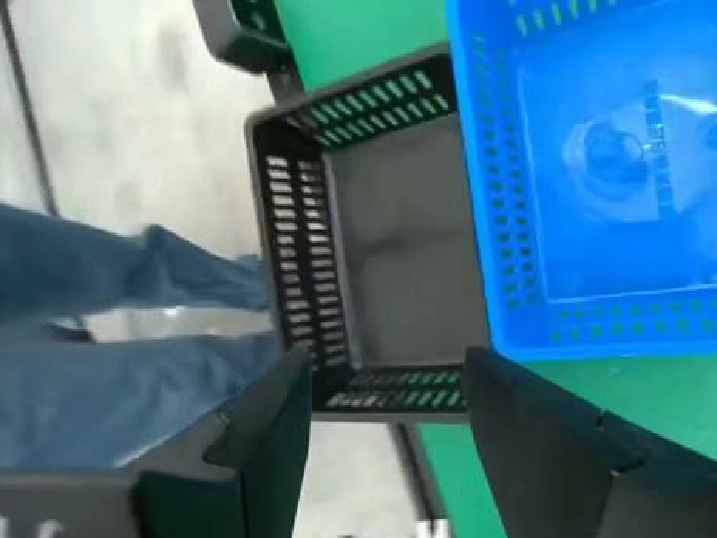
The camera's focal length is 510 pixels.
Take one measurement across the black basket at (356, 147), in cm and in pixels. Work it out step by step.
Actual size ~ 16.3 cm
Edges: (346, 80), (392, 419)
Size in pixels = sqrt((392 - 346)**2 + (419 - 80)**2) = 342 px
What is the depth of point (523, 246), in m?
0.227
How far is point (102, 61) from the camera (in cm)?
171.7
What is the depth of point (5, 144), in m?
2.110
